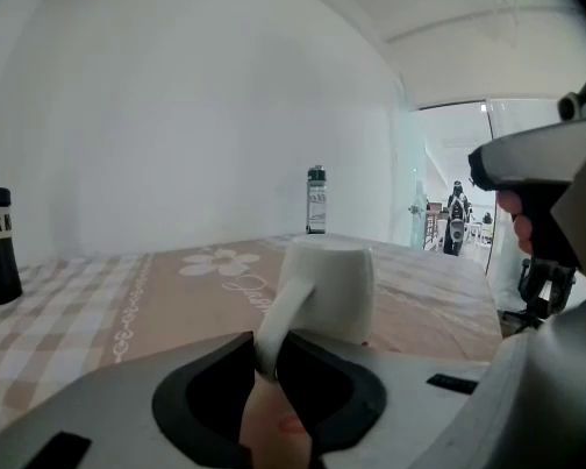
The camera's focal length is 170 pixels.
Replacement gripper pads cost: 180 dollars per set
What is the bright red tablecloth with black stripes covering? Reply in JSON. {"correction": "The tablecloth is not bright red with black stripes; it is brown and white with a checked pattern and a flower design.", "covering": "a table"}
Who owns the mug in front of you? Can't tell from the photo.
Estimate, in the real 3D scene, the distance from the cup located at (333, 289) to pixel (312, 217). In mm, please. 556 mm.
Pixel (130, 296) or the cup located at (333, 289): which one is nearer the camera? The cup located at (333, 289).
How far is pixel (370, 105) from where the picture was taken, in mm? 1010 mm.
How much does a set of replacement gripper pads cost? A set of replacement gripper pads costs 180 dollars.
I need to know if pixel (393, 213) is closer than 2400 mm to the camera. Yes.
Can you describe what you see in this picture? My gripper is at the handle of a white mug on a table with a patterned cloth, with a clear bottle behind it, a dark container at the left and an open doorway to another room at the right.
